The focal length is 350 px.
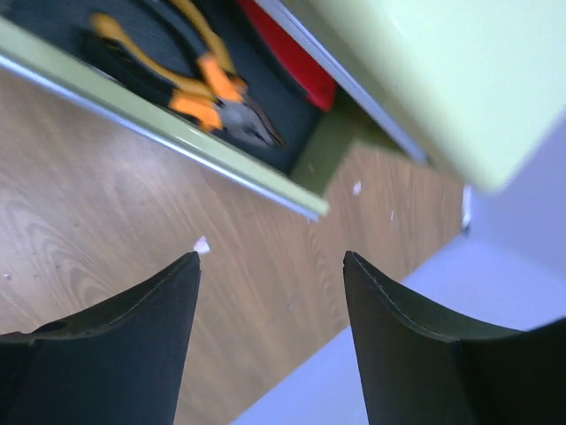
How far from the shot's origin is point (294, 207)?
0.277 meters

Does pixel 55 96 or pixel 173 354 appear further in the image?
pixel 55 96

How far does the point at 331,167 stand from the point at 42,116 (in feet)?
0.694

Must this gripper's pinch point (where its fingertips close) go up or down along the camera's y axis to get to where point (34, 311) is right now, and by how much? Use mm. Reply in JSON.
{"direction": "down", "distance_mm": 55}

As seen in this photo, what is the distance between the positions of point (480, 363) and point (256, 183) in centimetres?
20.9

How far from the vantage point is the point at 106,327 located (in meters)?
0.074

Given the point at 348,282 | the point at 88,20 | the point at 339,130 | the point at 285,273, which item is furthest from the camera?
the point at 285,273

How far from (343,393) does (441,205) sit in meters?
0.323

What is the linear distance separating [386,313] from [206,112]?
19.5 centimetres

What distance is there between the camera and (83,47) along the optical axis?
206 millimetres

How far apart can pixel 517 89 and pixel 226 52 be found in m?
0.179

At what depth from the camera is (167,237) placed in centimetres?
30.4

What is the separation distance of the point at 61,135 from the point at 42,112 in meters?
0.018

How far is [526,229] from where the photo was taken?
552 millimetres

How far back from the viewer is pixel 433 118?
0.511ft

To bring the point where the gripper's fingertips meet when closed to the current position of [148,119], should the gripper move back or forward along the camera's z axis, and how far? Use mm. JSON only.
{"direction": "forward", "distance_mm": 39}

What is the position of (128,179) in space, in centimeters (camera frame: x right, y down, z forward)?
(-12.1, -2.7, 26.7)

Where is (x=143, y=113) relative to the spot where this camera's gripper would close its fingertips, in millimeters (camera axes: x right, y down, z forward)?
(-70, -74, 36)

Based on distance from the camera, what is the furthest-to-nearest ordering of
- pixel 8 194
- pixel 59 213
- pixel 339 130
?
pixel 339 130, pixel 59 213, pixel 8 194

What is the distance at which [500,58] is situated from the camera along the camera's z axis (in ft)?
0.502

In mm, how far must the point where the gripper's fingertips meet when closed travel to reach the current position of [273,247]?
232

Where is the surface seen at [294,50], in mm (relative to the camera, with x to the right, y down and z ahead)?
(6, -123, 261)

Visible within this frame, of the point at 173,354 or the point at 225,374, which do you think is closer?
the point at 173,354

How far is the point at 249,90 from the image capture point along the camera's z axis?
276 millimetres

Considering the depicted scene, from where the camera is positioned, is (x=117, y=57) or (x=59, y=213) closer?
(x=117, y=57)

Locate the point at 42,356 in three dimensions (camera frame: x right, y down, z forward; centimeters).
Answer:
(-3.7, 2.2, 5.3)

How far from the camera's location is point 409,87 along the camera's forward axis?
0.453 ft
